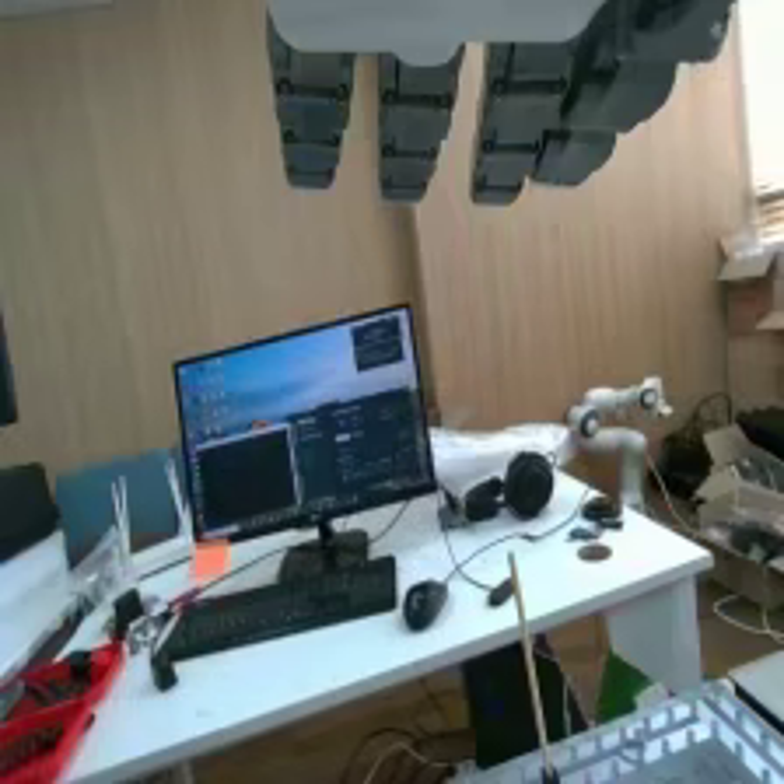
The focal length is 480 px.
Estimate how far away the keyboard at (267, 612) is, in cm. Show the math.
Actual span ≈ 41.4 cm
Edges: (172, 635), (394, 582)
Span in the image = sqrt((394 - 172)^2 + (635 - 582)^2) = 228 px
Distance from the camera = focal length * actual span / span in the image = 480 * 41.4 / 228 = 87.2 cm
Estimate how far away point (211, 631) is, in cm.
85.8
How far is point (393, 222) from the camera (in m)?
2.773
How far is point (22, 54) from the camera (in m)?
2.449
